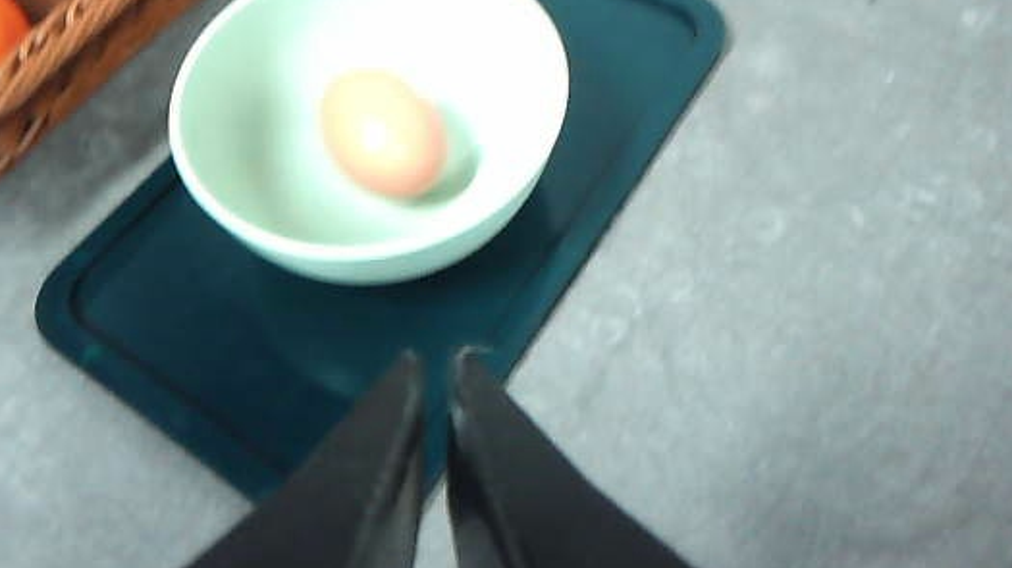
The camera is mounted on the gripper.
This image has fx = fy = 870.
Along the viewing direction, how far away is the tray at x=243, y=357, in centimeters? Approximately 30.6 centimeters.
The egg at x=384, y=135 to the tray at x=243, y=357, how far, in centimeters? Approximately 9.2 centimeters.
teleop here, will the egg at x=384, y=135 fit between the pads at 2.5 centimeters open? No.
